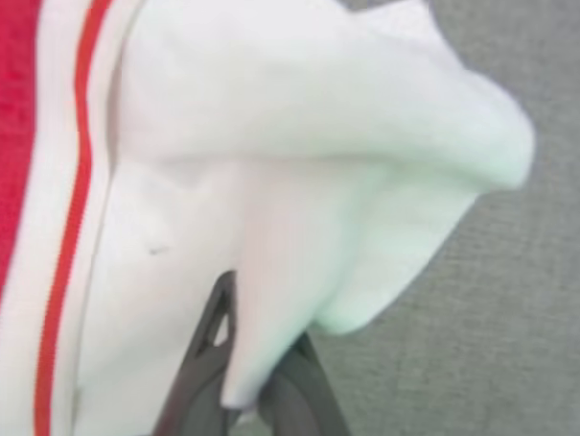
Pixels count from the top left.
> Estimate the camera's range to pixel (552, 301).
0.143 meters
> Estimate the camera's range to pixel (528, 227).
0.140 meters
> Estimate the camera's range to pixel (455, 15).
0.135 meters
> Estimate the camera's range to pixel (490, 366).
0.138 meters
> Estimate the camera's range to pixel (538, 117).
0.141 meters
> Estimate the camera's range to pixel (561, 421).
0.144 meters
